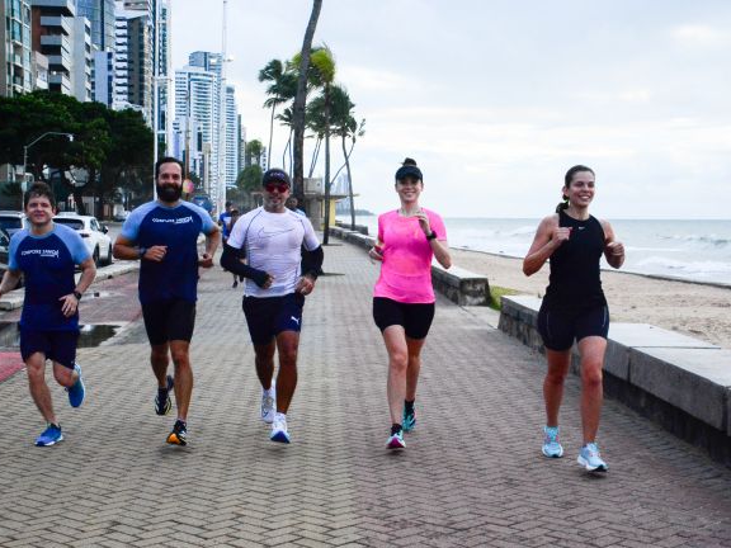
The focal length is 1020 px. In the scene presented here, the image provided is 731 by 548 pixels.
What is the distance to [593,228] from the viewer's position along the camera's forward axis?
621cm

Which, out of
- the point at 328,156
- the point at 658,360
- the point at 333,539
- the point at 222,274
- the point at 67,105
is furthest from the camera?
the point at 67,105

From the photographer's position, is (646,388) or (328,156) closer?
(646,388)

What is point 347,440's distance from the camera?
22.8 feet

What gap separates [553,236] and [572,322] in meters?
0.56

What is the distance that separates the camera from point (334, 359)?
1122cm

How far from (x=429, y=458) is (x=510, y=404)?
2218 millimetres

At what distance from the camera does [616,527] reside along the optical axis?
4.96 m

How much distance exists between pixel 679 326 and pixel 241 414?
11.3 metres

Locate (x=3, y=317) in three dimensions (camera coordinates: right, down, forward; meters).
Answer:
(-5.81, 0.70, 16.35)

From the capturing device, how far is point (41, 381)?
6.72m

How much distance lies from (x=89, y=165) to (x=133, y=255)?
6680 centimetres

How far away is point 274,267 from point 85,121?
73279 millimetres

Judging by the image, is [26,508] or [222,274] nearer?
[26,508]

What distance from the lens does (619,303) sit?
74.9ft

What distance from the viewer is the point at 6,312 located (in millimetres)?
17100

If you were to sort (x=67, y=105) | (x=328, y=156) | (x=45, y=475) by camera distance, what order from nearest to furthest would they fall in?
1. (x=45, y=475)
2. (x=328, y=156)
3. (x=67, y=105)

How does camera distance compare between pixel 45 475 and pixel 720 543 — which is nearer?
pixel 720 543

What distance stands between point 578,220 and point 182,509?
289cm

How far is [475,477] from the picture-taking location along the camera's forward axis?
5.95 metres

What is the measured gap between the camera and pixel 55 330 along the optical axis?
6732 millimetres

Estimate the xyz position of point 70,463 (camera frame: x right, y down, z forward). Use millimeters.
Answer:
(-1802, 1159, 6232)

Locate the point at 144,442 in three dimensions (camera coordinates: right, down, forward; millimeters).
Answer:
(-1484, 1127, 6846)
